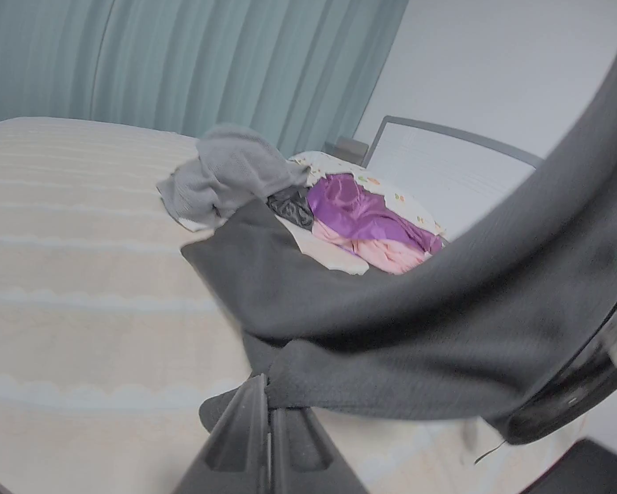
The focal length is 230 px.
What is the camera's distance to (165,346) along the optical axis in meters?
0.125

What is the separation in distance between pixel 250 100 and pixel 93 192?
4.199 ft

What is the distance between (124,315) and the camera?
4.95 inches

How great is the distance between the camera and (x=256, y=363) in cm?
13.5

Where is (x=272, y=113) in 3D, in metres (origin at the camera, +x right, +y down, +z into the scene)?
(-0.202, -0.836, 1.322)

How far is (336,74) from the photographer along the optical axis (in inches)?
52.43

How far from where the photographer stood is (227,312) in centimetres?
17.3

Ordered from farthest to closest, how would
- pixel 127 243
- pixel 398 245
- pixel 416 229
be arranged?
pixel 416 229, pixel 398 245, pixel 127 243

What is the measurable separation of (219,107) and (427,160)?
1.152 meters

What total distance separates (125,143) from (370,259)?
27.88 inches

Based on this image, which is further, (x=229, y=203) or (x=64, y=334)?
(x=229, y=203)

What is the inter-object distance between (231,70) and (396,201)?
3.813 ft

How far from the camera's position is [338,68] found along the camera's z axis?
1.309m

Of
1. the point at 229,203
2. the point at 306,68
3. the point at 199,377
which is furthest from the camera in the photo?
the point at 306,68

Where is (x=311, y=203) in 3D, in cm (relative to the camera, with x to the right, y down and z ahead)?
(0.7, -8.0, 41.9)

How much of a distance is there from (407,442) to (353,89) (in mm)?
1793

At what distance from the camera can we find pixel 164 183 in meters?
0.275

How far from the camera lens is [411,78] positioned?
1.134 metres

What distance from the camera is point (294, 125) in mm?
1439

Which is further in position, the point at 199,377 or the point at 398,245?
the point at 398,245

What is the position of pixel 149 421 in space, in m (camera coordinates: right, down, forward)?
(-0.082, 0.094, 0.083)

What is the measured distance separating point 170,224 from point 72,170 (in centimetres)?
26.1

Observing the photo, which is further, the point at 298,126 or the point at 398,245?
the point at 298,126
